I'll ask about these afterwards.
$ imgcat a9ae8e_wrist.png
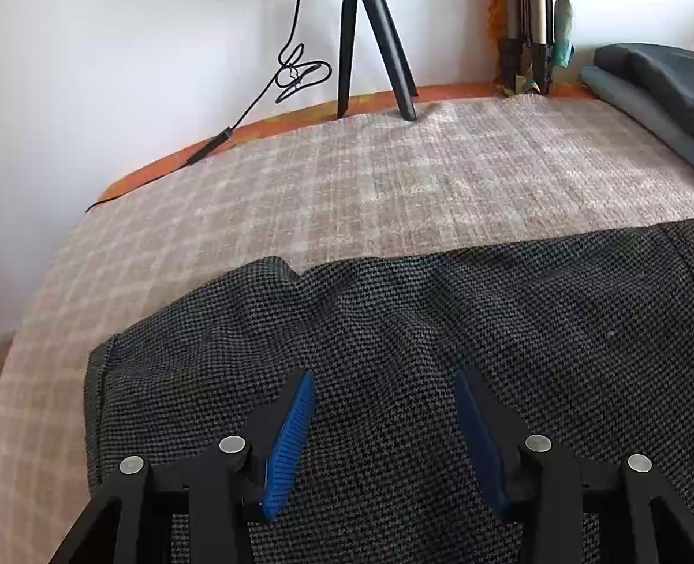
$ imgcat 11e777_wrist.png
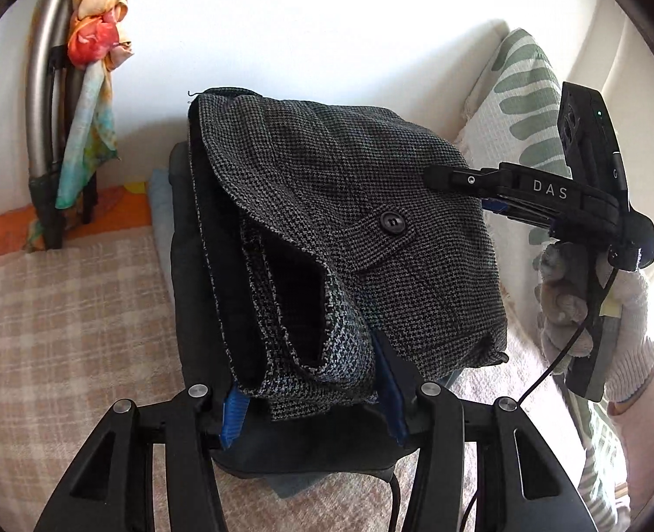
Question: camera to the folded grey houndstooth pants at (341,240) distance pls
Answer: 13.7 cm

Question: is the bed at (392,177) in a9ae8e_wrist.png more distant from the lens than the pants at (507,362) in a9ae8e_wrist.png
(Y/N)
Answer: Y

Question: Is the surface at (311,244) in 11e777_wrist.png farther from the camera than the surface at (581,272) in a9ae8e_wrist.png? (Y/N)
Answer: N

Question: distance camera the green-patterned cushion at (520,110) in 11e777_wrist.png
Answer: 28.6 cm

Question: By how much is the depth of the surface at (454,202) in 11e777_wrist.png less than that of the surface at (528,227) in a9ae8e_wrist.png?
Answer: 3.2 cm

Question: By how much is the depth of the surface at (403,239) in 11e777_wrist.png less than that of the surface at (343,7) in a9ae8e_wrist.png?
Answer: 14.2 cm

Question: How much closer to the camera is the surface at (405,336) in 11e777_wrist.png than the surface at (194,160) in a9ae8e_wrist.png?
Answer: 28.6 cm

